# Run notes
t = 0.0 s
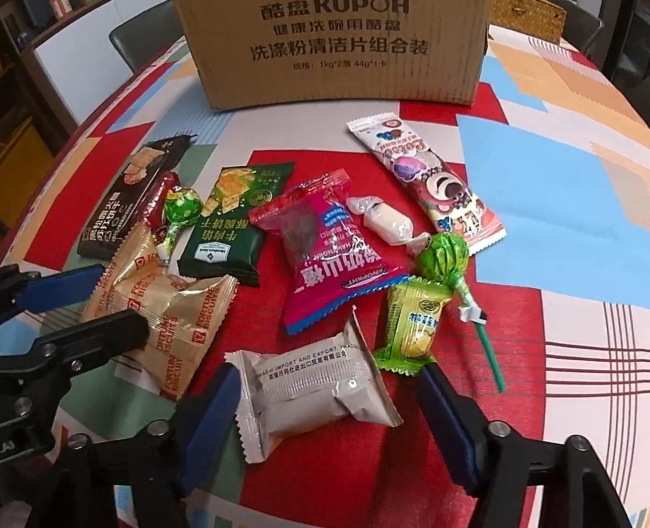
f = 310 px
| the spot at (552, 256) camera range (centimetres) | 14.6 |
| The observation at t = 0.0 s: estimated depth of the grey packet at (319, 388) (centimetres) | 10.3 |
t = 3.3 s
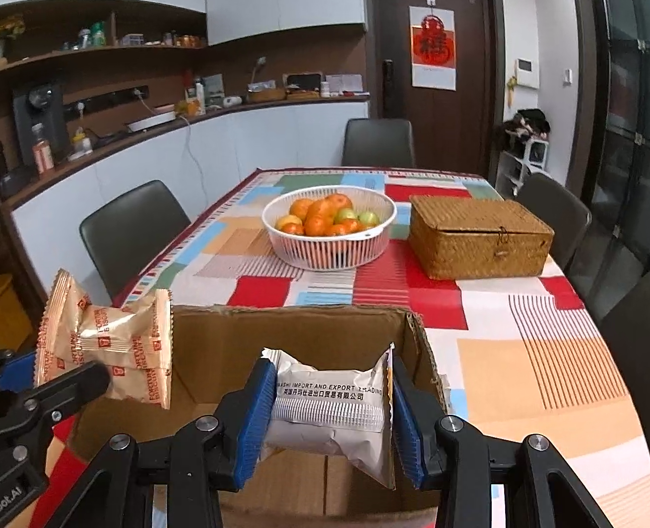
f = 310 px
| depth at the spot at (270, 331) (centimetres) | 23.7 |
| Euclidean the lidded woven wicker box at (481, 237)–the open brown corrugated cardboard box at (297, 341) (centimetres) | 36.0 |
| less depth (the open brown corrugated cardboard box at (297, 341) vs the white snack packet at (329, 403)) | white snack packet |
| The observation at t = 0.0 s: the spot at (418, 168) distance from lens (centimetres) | 17.3 |
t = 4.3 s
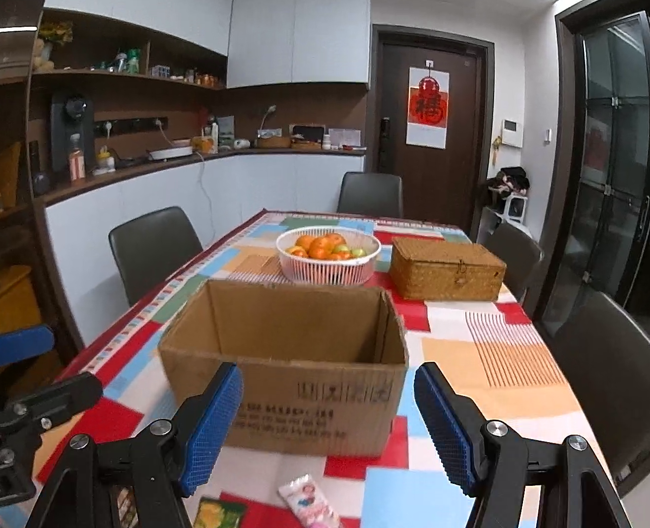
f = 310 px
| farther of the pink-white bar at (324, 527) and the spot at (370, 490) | spot at (370, 490) |
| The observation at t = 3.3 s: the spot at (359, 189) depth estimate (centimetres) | 67.9 |
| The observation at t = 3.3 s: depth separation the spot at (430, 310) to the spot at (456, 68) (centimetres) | 137.2 |
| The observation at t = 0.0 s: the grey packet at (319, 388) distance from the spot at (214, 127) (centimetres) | 24.0 |
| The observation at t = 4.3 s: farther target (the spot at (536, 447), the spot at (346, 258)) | spot at (346, 258) |
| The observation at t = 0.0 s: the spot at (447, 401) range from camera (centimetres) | 8.6 |
